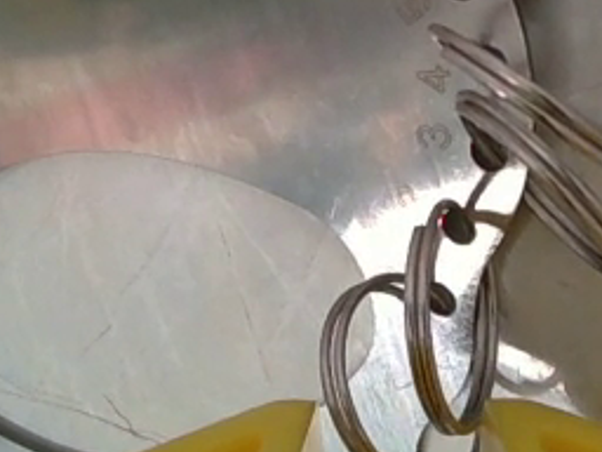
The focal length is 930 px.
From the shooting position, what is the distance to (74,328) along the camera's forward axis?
155 mm

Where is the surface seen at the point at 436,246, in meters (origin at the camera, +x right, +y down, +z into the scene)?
(0.015, 0.002, 0.103)

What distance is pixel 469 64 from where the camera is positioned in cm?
9.4

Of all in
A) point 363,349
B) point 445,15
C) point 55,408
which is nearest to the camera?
point 445,15

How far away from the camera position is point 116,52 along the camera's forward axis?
0.128 meters

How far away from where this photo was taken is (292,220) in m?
0.117

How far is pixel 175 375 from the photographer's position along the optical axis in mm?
142

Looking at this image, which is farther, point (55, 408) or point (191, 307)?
point (55, 408)

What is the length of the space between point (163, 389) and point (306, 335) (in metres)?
0.032

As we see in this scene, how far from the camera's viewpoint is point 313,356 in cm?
12.2

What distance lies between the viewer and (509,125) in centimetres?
9.3

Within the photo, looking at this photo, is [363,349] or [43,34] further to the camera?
[43,34]

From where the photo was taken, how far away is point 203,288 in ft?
0.432

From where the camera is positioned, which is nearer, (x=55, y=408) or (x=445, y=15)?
(x=445, y=15)

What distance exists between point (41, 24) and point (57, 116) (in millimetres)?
14

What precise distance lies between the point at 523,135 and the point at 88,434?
99 mm

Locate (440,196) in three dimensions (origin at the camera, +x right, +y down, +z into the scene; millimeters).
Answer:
(15, -3, 101)

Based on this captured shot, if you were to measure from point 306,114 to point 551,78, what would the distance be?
32mm

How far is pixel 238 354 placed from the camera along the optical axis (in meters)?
0.131

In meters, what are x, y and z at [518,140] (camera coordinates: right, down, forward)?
(0.022, -0.009, 0.093)

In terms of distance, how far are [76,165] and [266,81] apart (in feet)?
0.139

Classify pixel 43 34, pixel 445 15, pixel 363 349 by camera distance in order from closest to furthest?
1. pixel 445 15
2. pixel 363 349
3. pixel 43 34

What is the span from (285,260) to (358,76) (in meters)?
0.028
